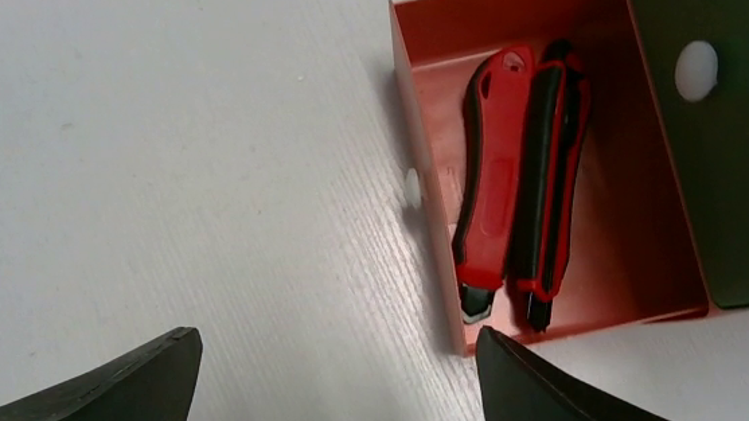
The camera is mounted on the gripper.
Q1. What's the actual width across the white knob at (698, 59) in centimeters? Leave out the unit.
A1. 1.5

